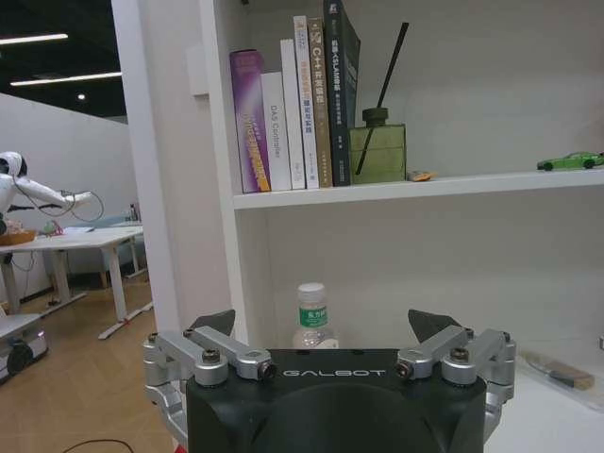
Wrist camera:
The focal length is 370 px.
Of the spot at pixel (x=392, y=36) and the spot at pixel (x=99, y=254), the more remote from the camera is the spot at pixel (x=99, y=254).
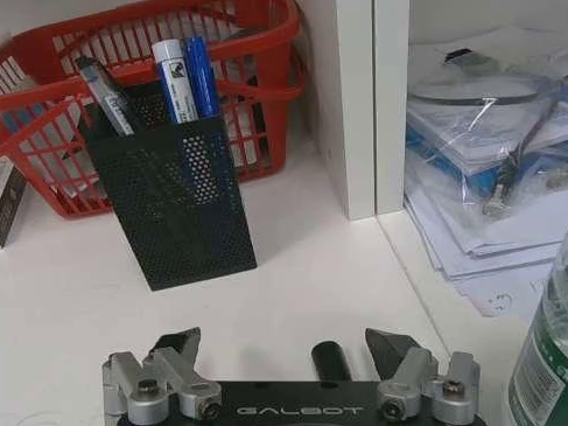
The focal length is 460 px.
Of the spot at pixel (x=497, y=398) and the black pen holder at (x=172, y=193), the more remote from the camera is the black pen holder at (x=172, y=193).
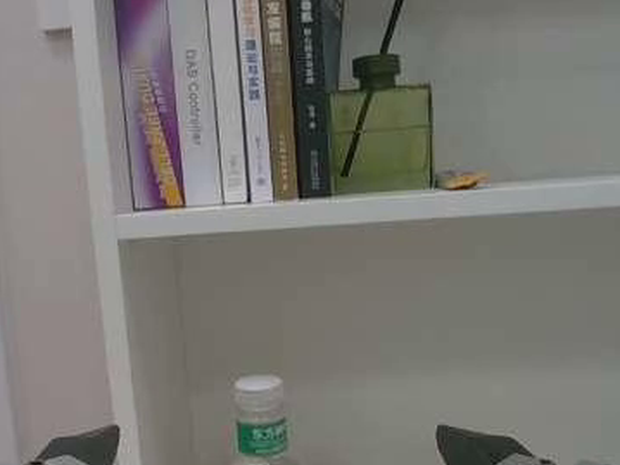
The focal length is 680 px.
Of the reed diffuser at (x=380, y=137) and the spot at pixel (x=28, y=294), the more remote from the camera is the spot at pixel (x=28, y=294).
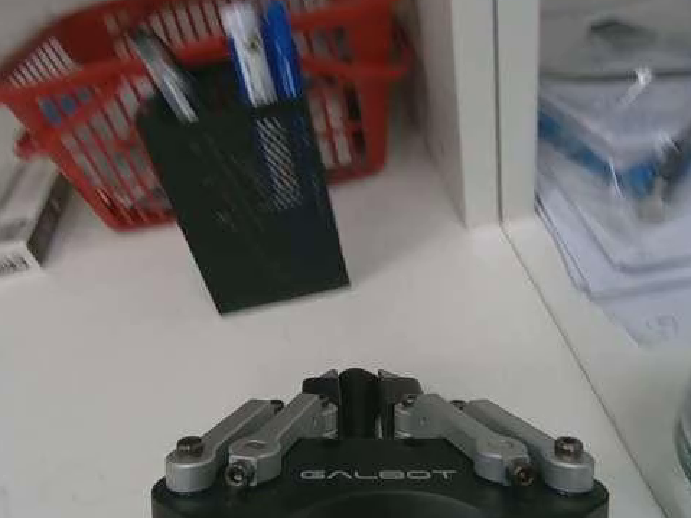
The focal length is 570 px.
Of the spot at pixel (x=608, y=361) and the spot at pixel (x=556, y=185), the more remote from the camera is the spot at pixel (x=556, y=185).
